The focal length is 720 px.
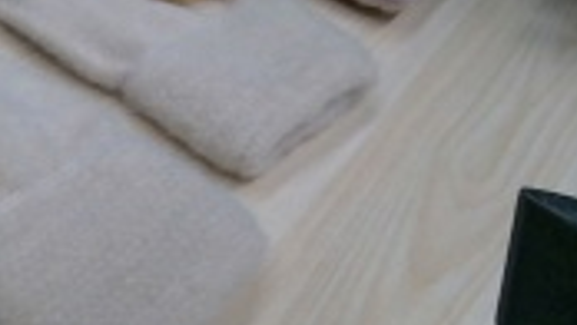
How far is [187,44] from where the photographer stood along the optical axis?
0.771ft

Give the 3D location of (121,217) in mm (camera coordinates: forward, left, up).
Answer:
(174, 42, -14)

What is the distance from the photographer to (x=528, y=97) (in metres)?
0.283

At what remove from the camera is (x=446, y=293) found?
0.676 ft

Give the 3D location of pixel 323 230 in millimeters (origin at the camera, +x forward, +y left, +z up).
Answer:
(210, -9, -20)

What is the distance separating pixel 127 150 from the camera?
192mm

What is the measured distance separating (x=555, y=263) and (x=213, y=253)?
9.9cm

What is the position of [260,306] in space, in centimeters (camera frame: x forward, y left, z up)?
(18.6, 0.8, -3.7)

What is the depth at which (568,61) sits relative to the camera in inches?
12.16

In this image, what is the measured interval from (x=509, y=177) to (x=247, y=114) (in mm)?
90

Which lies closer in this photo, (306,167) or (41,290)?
(41,290)

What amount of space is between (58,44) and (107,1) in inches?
1.02

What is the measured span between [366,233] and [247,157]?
41 mm

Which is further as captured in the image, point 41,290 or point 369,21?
point 369,21

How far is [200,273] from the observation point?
17.1cm

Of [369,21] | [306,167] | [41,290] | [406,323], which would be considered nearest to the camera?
[41,290]

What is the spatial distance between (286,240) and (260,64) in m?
0.062

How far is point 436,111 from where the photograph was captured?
26.3 cm

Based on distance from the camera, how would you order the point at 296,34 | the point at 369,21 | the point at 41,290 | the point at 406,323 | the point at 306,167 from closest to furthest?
the point at 41,290, the point at 406,323, the point at 306,167, the point at 296,34, the point at 369,21

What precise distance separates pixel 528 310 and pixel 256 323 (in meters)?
0.097

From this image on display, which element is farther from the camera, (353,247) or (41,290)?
(353,247)

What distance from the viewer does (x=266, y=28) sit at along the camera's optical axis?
0.250 metres

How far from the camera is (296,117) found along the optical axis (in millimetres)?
225
